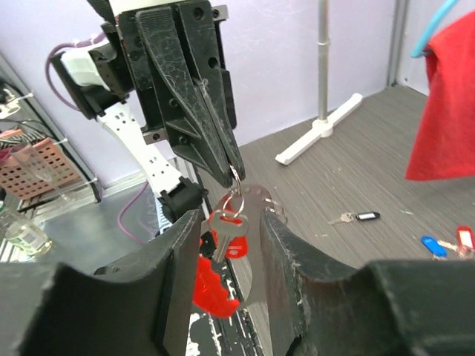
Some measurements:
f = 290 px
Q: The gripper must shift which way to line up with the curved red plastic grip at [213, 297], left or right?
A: left
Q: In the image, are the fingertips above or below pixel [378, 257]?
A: above
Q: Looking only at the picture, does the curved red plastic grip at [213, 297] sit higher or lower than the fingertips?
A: lower
